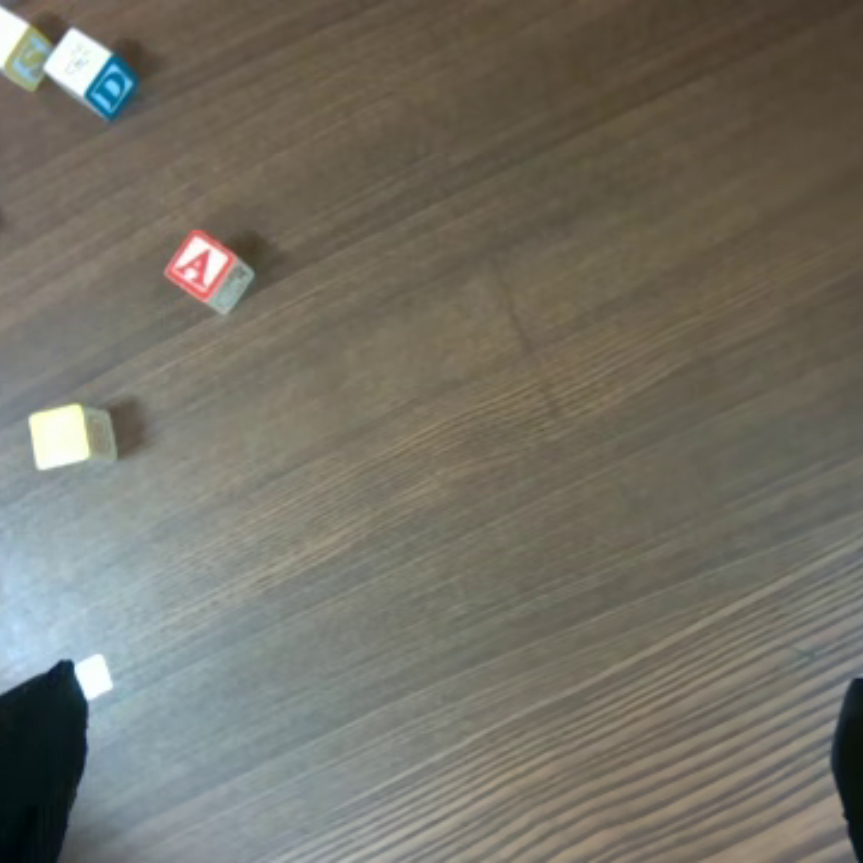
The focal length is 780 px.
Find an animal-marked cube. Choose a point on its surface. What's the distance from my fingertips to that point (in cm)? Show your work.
Where the fingertips would meet: pixel (458, 715), depth ≈ 9.5 cm
Animal-marked cube: pixel (87, 70), depth ≈ 43.3 cm
Forward = object depth - fingertip depth = 43.3 - 9.5 = 33.8 cm
Right of the fingertips ≈ -20.9 cm
Down from the fingertips ≈ -23.6 cm
Total distance = √(forward² + right² + down²) = √(33.8² + (-20.9)² + (-23.6)²) = 46.2 cm
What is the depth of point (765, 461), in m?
0.409
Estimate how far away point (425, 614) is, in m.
0.416
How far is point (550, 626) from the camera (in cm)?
41.0
